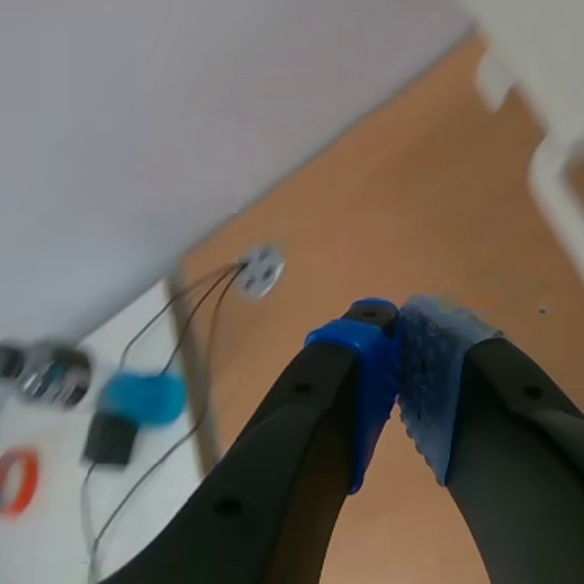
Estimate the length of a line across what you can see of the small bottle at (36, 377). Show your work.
True size ≈ 6.0 cm
Opposite edges: (33, 401), (43, 340)
Apparent size = sqrt((43 - 33)^2 + (401 - 340)^2) = 62 px
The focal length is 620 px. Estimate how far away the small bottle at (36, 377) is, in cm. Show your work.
Distance from the camera = focal length * true size / apparent size = 620 * 6.0 / 62 = 60.0 cm
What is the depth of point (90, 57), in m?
0.586
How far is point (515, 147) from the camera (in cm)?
62.2
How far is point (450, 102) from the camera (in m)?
0.688
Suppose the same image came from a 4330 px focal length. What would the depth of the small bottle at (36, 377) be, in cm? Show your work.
Distance from the camera = focal length * true size / apparent size = 4330 * 6.0 / 62 = 419.0 cm
